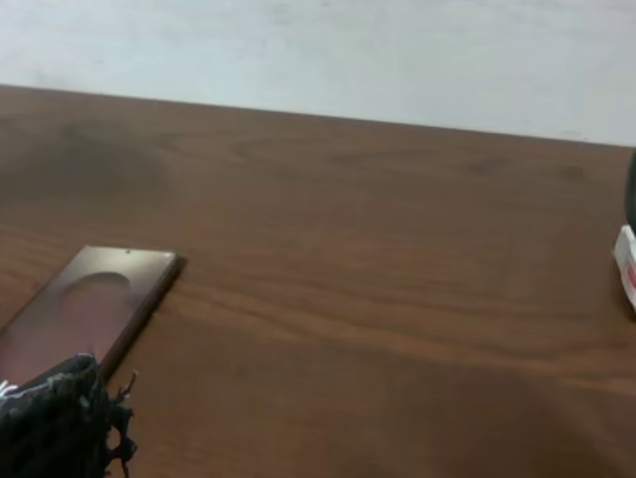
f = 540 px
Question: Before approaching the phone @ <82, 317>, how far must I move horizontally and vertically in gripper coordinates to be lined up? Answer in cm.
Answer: 17.2 centimetres to the left, 13.0 centimetres down

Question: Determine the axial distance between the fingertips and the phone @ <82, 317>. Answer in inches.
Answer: 7.6 inches

